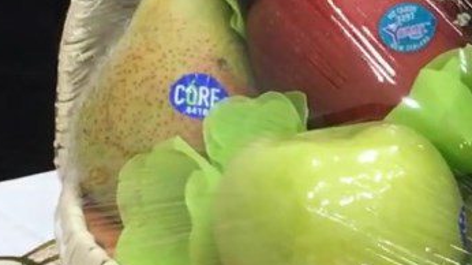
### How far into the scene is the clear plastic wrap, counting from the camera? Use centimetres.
62.3

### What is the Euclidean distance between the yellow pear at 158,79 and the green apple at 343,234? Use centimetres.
11.3

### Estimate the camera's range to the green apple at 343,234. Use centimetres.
60.5

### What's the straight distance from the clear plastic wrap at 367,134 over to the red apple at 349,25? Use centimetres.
5.0

